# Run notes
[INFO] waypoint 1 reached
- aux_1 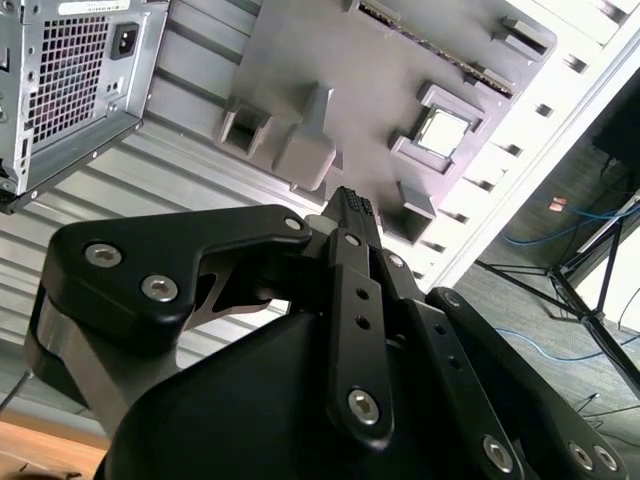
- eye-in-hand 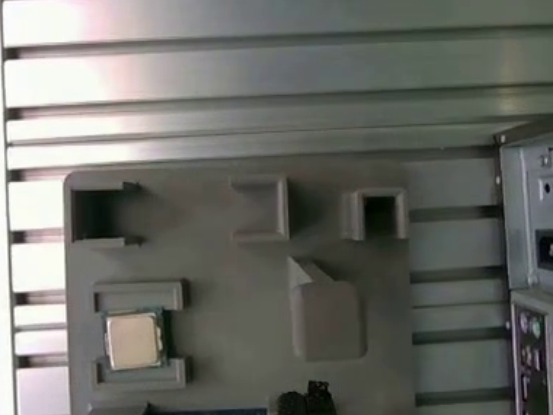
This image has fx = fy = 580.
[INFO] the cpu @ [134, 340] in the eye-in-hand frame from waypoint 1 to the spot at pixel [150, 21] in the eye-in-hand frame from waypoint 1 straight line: 20 cm
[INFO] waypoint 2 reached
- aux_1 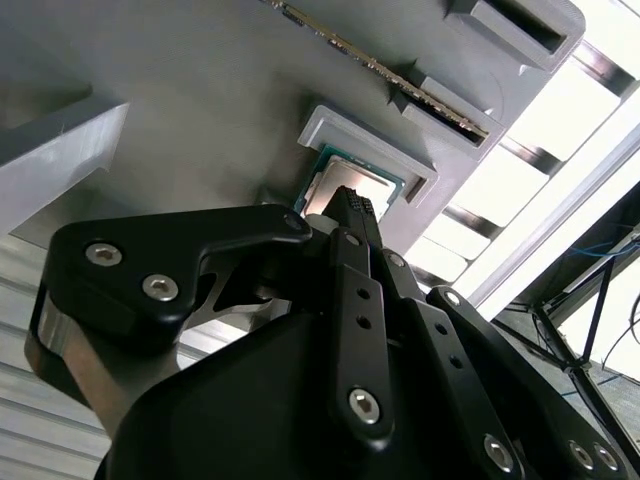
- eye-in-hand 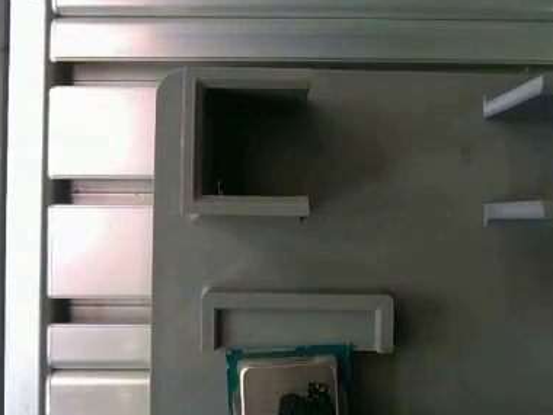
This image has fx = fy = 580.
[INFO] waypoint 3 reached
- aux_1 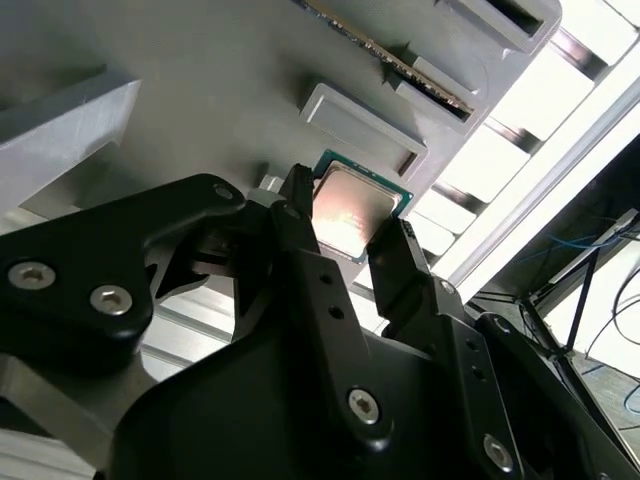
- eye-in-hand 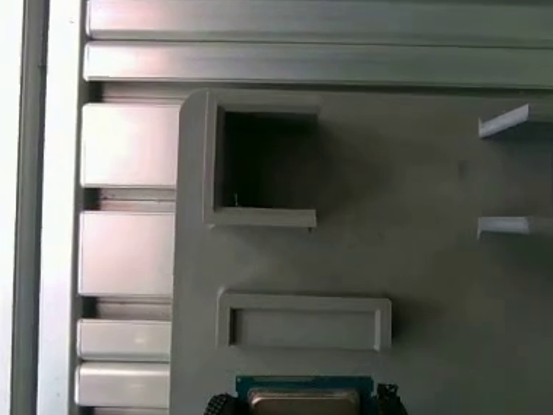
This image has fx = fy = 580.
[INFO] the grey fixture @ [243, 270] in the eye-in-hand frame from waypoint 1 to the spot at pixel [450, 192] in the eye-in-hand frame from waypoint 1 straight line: 14 cm
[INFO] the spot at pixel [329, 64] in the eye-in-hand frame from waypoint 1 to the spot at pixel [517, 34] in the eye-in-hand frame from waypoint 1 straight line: 13 cm
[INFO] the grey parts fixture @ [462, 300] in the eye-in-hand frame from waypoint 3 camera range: 21 cm
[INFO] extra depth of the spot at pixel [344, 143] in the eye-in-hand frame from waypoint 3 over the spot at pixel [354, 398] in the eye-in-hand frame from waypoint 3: 5 cm
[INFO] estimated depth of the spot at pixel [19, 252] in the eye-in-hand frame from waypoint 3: 21 cm
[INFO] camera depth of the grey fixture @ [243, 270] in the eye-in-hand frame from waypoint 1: 37 cm
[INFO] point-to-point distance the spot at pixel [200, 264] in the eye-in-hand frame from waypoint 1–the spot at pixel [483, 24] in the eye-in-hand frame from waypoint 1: 25 cm
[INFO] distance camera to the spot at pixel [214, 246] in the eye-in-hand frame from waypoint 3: 20 cm
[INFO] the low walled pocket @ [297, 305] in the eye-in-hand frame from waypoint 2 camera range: 18 cm
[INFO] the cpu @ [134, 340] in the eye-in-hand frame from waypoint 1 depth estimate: 35 cm
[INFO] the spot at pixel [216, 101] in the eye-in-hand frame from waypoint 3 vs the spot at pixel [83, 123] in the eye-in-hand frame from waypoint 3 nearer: The spot at pixel [216, 101] in the eye-in-hand frame from waypoint 3
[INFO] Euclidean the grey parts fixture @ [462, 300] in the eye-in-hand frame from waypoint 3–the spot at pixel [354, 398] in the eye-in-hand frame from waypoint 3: 7 cm
